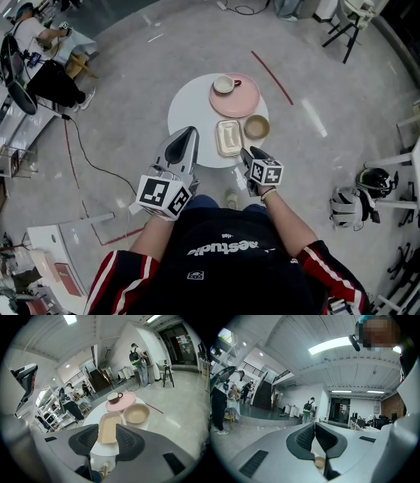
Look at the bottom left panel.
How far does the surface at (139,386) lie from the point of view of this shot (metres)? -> Its depth is about 2.005 m.
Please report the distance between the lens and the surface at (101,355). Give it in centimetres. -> 355.9 cm from the camera.
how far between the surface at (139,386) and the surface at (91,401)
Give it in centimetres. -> Straight line: 250.7 cm.
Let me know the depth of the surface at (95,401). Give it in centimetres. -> 256.1 cm from the camera.
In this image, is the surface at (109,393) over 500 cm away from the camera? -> no
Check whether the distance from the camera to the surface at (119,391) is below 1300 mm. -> no
